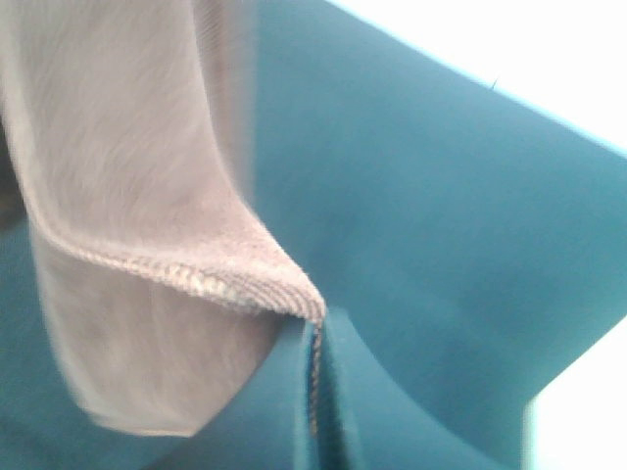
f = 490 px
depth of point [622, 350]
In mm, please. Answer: Approximately 550 millimetres.
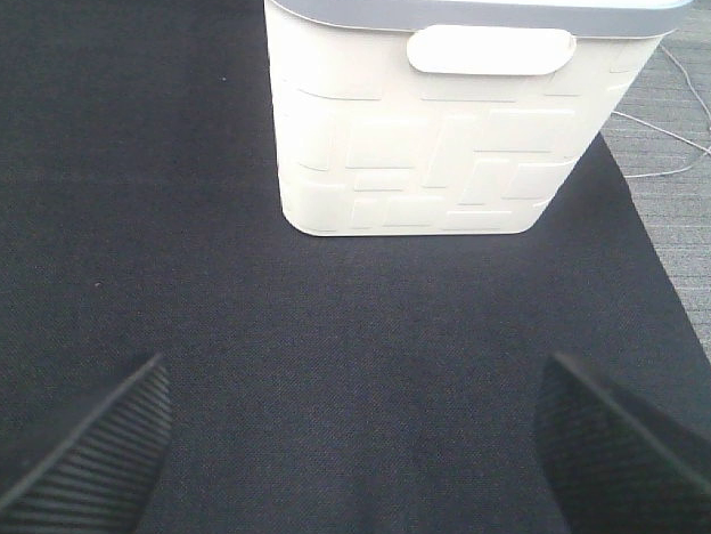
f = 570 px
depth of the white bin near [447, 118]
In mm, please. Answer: Approximately 342 millimetres.
